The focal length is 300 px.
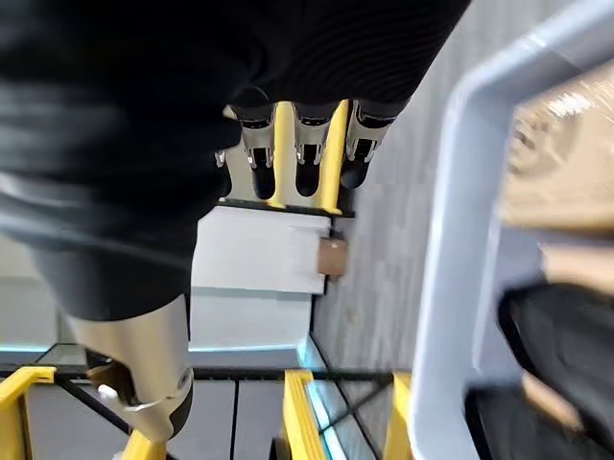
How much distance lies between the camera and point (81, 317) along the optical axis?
64 millimetres

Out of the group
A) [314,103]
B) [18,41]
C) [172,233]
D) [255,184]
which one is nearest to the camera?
[18,41]

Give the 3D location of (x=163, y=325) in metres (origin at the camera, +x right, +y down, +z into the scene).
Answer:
(-0.030, 0.019, 0.071)

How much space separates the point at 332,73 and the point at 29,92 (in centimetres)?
6.1

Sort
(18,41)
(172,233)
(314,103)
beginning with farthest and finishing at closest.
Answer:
(314,103)
(172,233)
(18,41)

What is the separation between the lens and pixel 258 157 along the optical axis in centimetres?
15.3

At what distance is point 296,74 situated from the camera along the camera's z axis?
74 millimetres

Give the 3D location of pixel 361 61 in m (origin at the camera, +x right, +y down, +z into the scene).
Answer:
(0.016, -0.044, 0.073)

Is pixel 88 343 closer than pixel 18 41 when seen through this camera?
No

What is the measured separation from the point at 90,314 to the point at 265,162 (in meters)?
0.114

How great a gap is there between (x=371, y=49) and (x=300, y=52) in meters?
0.017

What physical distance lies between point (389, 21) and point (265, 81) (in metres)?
0.029

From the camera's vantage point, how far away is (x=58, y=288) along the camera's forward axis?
60mm

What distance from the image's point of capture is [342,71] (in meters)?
0.075

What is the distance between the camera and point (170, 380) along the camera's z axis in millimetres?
81

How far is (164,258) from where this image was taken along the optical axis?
0.206ft

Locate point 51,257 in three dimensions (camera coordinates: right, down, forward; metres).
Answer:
(-0.044, 0.002, 0.056)

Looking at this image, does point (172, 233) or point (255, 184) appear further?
point (255, 184)

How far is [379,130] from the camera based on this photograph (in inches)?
4.95

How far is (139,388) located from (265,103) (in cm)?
9.7

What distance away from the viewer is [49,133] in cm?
4.5

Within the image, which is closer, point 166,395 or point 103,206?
point 103,206

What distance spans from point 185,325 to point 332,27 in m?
0.078
